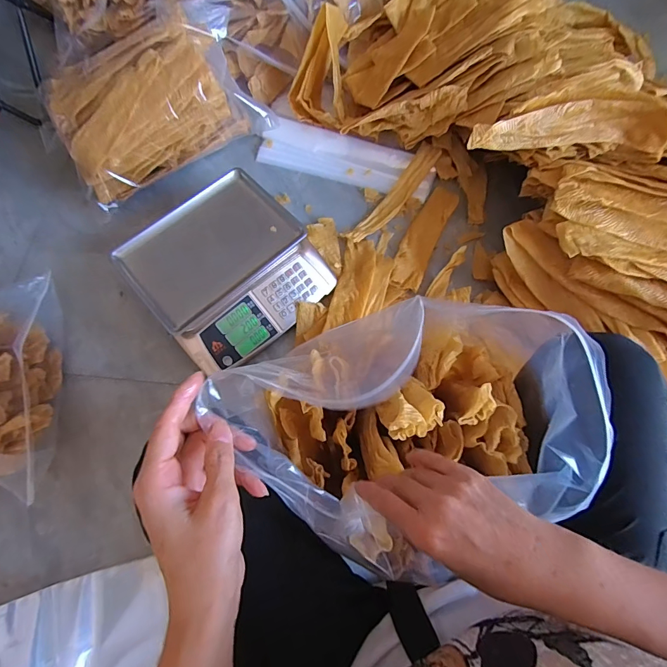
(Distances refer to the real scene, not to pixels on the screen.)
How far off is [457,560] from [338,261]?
0.677 m

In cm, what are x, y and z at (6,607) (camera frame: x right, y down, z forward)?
(-50.7, 42.4, 60.4)

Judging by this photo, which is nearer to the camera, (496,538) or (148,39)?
(496,538)

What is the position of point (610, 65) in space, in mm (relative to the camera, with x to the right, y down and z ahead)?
(515, -498, 724)

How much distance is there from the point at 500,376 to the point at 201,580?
1.081 ft

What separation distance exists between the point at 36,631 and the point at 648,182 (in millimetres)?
1257

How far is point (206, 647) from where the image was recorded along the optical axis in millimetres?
221

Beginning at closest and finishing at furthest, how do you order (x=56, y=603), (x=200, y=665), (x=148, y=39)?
(x=200, y=665)
(x=56, y=603)
(x=148, y=39)

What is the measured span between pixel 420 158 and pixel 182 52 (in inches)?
21.46

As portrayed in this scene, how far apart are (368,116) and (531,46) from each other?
13.30 inches

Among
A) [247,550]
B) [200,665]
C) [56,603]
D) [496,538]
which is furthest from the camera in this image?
[56,603]

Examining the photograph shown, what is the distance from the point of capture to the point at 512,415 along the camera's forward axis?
15.28 inches

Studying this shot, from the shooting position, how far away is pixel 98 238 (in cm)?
88.2

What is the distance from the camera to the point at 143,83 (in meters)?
0.770

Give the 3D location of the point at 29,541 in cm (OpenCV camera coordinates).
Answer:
(-53.4, 36.6, 68.6)

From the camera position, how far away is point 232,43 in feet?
3.091

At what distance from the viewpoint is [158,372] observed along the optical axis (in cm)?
80.7

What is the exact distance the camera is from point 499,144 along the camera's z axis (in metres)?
0.744

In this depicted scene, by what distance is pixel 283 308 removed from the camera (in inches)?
30.96

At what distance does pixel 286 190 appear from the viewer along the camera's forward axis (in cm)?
93.9

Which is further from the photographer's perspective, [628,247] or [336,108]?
[336,108]

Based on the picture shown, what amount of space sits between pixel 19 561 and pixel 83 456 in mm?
186

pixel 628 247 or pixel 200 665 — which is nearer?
pixel 200 665
